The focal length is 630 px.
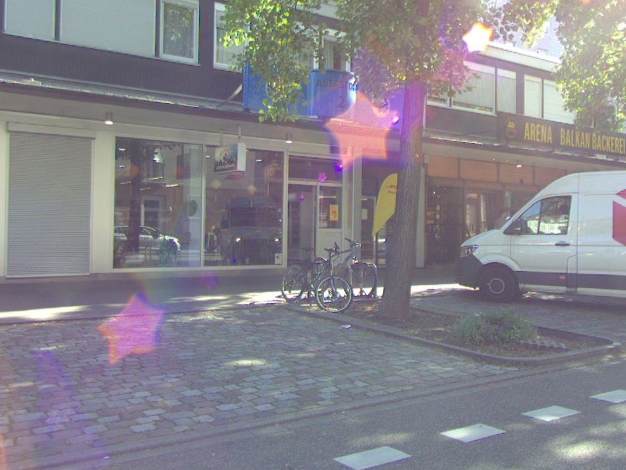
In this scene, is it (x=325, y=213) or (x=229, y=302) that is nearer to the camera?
(x=229, y=302)

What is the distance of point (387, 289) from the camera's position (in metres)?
10.1

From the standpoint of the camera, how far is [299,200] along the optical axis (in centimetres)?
1862

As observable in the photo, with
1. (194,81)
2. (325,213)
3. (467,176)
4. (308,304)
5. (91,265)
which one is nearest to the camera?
(308,304)

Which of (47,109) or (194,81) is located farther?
(194,81)

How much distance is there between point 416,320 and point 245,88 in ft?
20.9

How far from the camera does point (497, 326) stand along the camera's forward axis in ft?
27.4

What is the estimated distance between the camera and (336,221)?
58.7 ft

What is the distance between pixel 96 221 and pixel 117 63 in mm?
3453

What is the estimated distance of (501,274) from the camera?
12642 mm

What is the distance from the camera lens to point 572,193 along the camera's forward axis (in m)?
12.0

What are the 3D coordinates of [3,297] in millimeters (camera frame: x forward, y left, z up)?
(9791, 4960, -961)

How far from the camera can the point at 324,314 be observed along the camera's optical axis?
31.8 ft

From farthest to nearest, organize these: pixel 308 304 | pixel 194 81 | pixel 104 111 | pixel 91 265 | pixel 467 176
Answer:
pixel 467 176, pixel 194 81, pixel 91 265, pixel 104 111, pixel 308 304

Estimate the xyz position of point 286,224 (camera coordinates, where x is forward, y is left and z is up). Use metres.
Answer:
(18.98, 0.82, 0.31)

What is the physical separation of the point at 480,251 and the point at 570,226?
67.8 inches

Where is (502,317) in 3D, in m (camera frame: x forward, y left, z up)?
(8.53, -2.50, -1.05)

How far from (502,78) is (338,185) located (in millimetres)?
7890

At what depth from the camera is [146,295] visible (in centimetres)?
1059

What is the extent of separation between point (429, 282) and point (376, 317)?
17.5 ft

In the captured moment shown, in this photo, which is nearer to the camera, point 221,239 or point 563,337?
point 563,337

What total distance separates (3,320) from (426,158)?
1405 centimetres

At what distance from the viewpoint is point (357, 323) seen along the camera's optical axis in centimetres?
890
